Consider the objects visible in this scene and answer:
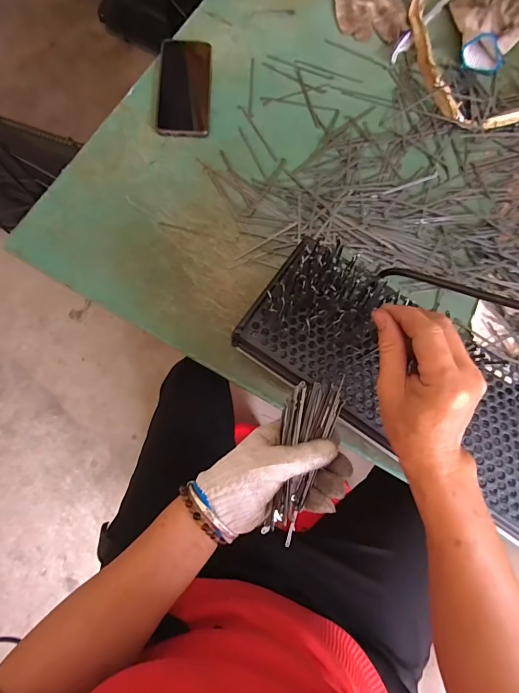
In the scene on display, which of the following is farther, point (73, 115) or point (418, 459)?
point (73, 115)

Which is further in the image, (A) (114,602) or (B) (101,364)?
(B) (101,364)

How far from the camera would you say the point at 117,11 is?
47.80 inches

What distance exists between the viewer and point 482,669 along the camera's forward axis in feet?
0.86

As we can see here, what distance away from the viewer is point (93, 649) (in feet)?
0.92

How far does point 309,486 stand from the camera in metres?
0.34

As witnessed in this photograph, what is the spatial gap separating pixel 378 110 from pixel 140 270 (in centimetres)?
43.8

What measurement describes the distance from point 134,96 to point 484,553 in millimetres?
687

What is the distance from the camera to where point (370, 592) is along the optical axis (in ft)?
1.43

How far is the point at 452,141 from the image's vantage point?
1.833ft

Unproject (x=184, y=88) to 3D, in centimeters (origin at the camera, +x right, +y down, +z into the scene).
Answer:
(-10.9, -37.7, 53.8)

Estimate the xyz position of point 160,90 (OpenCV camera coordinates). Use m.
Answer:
(-0.146, -0.378, 0.544)

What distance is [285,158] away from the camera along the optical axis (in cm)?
53.7

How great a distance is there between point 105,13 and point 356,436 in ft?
5.34

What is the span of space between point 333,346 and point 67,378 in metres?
0.91

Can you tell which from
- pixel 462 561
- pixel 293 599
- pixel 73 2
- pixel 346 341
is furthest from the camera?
pixel 73 2

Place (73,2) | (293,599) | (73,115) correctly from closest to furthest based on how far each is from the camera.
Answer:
(293,599)
(73,115)
(73,2)

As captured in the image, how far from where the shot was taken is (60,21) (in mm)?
1446

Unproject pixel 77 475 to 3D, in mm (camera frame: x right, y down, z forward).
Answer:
(-494, 350, 997)

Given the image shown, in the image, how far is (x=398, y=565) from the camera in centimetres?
44.2

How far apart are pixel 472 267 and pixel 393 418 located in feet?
1.14

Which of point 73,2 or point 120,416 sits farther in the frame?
point 73,2

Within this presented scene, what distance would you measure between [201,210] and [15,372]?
2.853 feet
